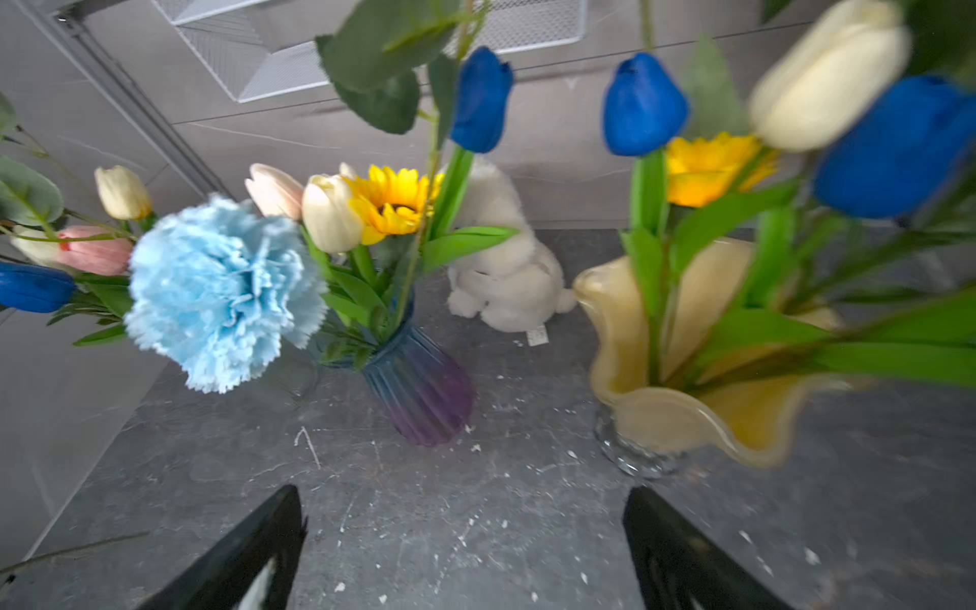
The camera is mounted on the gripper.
1. Could you estimate how far the cream wavy vase at [687, 418] is from the fingertips of the gripper?
A) 102.0 cm
B) 54.2 cm
C) 28.8 cm
D) 15.3 cm
D
2. Along the direction of approach, how far does the white plush rabbit at [501, 274] lie ahead of the tips?
A) 66.5 cm
B) 105.2 cm
C) 26.6 cm
D) 42.1 cm
C
3. Measured only along the gripper's pointing direction, how far away from the fingertips is the pale-blue carnation at [223, 291]?
A) 3.2 cm
B) 4.7 cm
C) 1.4 cm
D) 2.1 cm
B
